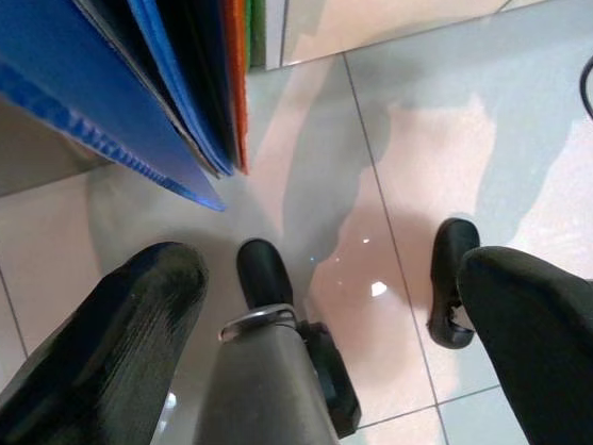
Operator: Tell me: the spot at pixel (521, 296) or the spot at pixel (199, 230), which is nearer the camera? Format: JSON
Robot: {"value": "spot at pixel (521, 296)"}
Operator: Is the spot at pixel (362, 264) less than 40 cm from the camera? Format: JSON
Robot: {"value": false}
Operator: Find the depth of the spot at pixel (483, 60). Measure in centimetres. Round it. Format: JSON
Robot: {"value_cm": 64}
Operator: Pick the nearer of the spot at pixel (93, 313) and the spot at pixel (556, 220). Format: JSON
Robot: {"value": "spot at pixel (93, 313)"}
